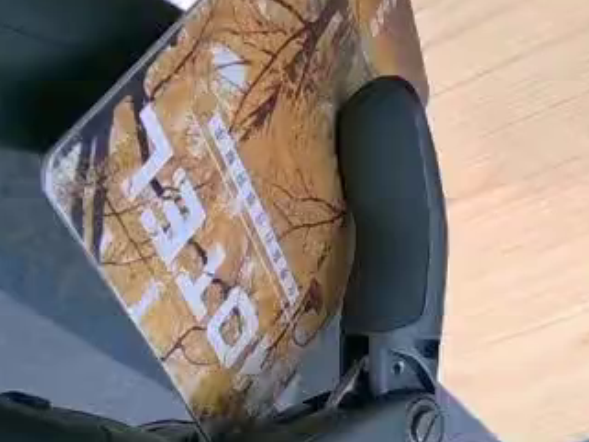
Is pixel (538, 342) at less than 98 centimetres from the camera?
yes
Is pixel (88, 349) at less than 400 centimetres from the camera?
yes
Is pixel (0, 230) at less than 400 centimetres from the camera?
yes
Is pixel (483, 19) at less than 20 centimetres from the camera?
no
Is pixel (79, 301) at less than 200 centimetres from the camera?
yes
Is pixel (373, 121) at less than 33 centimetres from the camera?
yes
